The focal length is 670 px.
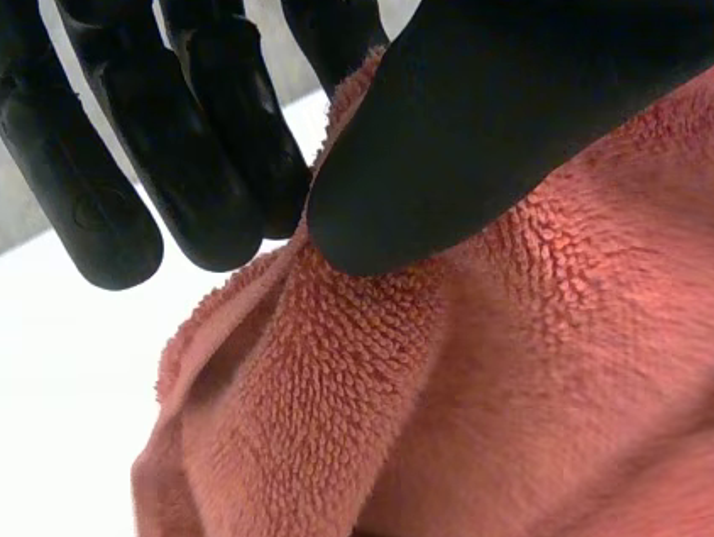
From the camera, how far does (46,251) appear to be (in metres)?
0.579

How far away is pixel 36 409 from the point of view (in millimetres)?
342

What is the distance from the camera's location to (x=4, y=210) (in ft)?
2.022

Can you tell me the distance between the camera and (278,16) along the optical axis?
2.248 feet

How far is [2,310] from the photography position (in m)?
0.491

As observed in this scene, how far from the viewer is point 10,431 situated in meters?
0.332

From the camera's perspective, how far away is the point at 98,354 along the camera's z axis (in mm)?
370

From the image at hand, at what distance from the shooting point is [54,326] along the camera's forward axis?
428 millimetres

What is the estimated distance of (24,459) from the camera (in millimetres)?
305
